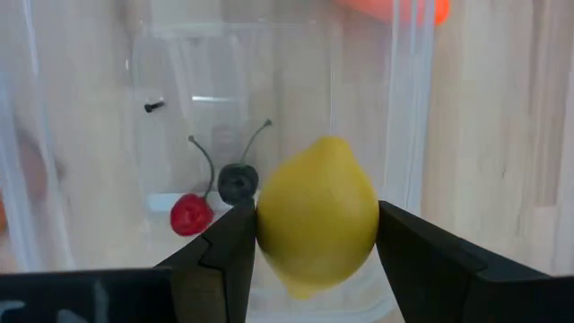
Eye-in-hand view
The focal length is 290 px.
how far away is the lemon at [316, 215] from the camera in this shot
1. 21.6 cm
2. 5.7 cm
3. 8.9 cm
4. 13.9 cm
3.

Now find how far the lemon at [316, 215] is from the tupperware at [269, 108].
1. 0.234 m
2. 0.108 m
2.

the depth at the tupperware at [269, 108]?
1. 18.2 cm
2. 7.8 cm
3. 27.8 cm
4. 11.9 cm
1.

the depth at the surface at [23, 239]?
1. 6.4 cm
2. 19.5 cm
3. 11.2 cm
2.

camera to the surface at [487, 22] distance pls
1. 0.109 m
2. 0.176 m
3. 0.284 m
2.

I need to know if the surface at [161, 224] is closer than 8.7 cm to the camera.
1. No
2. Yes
1.

